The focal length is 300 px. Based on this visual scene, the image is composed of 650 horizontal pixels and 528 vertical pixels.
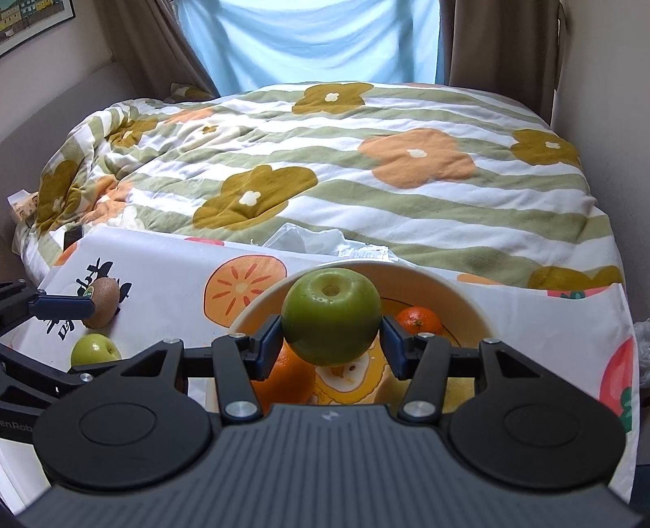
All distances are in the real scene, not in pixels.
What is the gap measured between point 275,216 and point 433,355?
1.714ft

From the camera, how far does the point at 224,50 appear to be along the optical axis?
126.5 centimetres

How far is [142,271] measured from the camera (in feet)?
1.005

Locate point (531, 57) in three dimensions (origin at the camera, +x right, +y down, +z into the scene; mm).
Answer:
(820, -782, 823)

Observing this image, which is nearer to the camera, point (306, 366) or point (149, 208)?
point (306, 366)

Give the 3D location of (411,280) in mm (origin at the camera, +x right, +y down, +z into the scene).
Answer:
(62, 22, 219)

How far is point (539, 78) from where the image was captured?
2.839 feet

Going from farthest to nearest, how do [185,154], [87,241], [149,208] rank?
1. [185,154]
2. [149,208]
3. [87,241]

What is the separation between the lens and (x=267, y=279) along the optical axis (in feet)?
0.905

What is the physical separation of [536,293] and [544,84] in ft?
3.821

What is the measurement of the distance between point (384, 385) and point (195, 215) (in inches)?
24.92

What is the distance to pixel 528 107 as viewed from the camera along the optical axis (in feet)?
3.037

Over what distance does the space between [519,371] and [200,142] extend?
3.445ft

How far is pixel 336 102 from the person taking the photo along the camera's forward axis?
945 millimetres

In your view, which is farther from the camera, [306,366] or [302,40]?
[302,40]

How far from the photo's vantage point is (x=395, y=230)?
0.543 metres

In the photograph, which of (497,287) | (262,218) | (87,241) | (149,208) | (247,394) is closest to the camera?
(247,394)

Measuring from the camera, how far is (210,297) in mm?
270

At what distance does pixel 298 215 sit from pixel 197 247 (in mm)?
282

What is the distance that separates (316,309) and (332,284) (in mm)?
15

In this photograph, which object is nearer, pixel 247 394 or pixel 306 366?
pixel 247 394

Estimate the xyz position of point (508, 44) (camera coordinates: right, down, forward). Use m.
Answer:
(0.720, -0.826, 0.837)

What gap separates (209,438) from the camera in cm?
4.7
